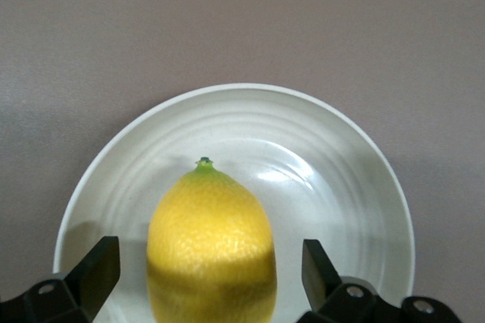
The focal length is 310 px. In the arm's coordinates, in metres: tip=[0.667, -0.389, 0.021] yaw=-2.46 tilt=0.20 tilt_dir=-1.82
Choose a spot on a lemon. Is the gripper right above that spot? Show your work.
Lemon: at (212, 238)
Going straight down, the gripper lands at: (211, 253)
Error right in the image ≈ -0.003 m
Error up in the image ≈ 0.020 m
Image right, in the arm's axes = (cos(yaw), sin(yaw)) = (cos(-2.46), sin(-2.46)) = (-0.777, -0.630)
Image up, in the arm's axes = (-sin(yaw), cos(yaw)) = (0.630, -0.777)
Move = error right · image right + error up · image up = -0.003 · (-0.777, -0.630) + 0.020 · (0.630, -0.777) = (0.015, -0.014) m
Goal = tip + move = (0.667, -0.389) + (0.015, -0.014) = (0.682, -0.403) m
Length of the move = √(0.015² + (-0.014)²) = 0.021 m
Lined up (within 0.02 m)? 0.021 ≥ 0.02, so no
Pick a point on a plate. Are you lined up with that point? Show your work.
Plate: at (333, 197)
Going straight down, the gripper lands at: (211, 253)
Error right in the image ≈ 0.074 m
Error up in the image ≈ 0.025 m
Image right, in the arm's axes = (cos(yaw), sin(yaw)) = (cos(-2.46), sin(-2.46)) = (-0.777, -0.630)
Image up, in the arm's axes = (-sin(yaw), cos(yaw)) = (0.630, -0.777)
Move = error right · image right + error up · image up = 0.074 · (-0.777, -0.630) + 0.025 · (0.630, -0.777) = (-0.042, -0.066) m
Goal = tip + move = (0.667, -0.389) + (-0.042, -0.066) = (0.625, -0.455) m
Length of the move = √((-0.042)² + (-0.066)²) = 0.078 m
Lined up (within 0.02 m)? 0.078 ≥ 0.02, so no
